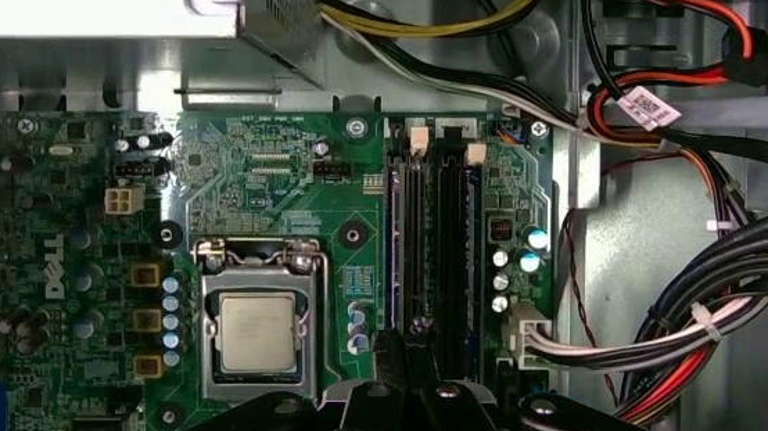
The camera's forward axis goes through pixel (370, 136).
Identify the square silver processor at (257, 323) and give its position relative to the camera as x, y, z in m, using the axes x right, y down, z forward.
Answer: -0.045, 0.074, 0.217
